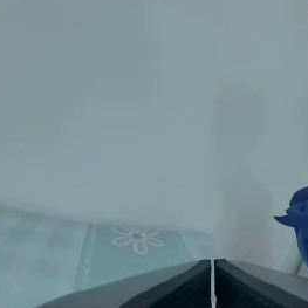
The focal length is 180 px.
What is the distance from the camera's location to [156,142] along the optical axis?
514mm

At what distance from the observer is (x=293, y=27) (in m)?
0.513

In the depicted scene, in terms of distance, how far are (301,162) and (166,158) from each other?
601 millimetres

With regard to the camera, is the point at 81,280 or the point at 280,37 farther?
the point at 280,37

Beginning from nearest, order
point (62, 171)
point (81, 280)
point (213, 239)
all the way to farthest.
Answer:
point (81, 280)
point (62, 171)
point (213, 239)

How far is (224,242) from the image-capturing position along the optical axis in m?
0.580

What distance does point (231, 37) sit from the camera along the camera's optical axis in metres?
0.499

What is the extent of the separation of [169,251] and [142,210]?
0.485 feet

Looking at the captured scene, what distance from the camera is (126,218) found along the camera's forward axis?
0.522 m

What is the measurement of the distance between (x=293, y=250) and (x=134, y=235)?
0.848 metres

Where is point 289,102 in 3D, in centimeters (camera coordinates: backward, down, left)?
(-55.1, -22.4, -51.6)

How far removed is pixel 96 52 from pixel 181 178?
1.409 ft

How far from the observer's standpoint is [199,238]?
1.716ft

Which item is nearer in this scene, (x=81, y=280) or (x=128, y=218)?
(x=81, y=280)

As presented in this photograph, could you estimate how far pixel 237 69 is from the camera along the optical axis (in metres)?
0.514

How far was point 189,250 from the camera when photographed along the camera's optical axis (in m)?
0.449

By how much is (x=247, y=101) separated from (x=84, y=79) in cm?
49.6

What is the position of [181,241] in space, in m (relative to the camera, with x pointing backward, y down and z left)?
(-0.486, 0.261, -0.072)

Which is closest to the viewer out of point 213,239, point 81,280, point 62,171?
point 81,280

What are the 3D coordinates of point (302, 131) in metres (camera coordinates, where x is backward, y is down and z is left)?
(-0.573, -0.114, -0.615)

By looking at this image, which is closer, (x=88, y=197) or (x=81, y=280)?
(x=81, y=280)

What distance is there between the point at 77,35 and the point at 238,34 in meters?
0.489

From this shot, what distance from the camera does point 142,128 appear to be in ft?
1.657
